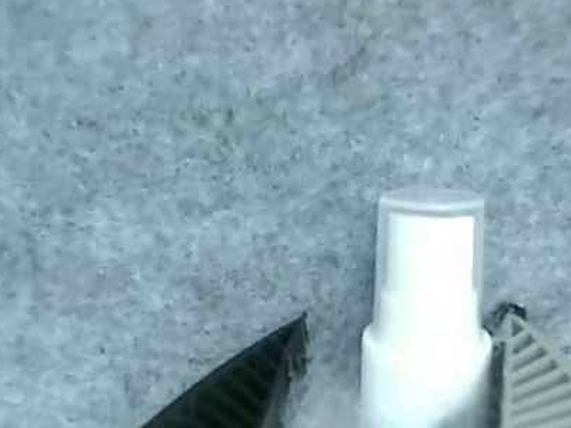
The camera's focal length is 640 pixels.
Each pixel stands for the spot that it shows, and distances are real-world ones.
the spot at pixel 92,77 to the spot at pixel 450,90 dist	5.9 cm.
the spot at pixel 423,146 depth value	10.3 cm.
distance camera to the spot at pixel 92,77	11.1 cm.
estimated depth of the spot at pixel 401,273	9.9 cm.
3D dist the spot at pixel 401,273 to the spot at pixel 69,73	6.4 cm.
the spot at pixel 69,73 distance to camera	11.2 cm.
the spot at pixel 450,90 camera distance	10.0 cm.
